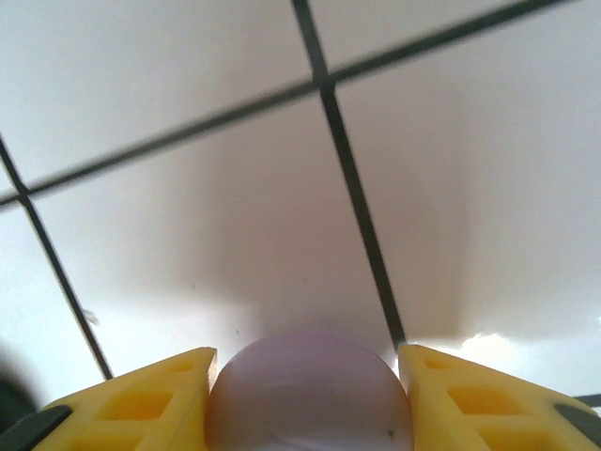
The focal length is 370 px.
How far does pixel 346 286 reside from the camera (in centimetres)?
10.3

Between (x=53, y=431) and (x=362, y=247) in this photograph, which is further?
(x=362, y=247)

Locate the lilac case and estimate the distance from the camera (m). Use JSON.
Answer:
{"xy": [309, 408], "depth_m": 0.076}

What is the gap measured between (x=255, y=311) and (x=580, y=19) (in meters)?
0.105

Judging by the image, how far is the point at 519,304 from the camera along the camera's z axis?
9.6cm

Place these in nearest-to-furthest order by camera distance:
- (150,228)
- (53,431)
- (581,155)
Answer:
(53,431) < (581,155) < (150,228)

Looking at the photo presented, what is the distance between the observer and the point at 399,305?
0.102 meters

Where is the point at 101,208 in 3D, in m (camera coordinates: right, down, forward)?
(-0.060, -0.006, 0.112)

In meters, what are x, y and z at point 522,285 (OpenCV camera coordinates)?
(0.057, 0.014, 0.094)

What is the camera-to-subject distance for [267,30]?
0.090m

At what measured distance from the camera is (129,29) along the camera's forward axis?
0.096 m

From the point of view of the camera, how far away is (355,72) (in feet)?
0.292

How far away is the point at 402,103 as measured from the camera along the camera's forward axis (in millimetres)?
89

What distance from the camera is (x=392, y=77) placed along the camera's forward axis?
0.288 ft

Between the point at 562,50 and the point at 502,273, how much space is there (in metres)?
0.053

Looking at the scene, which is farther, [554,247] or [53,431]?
[554,247]

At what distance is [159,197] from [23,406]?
0.330 feet
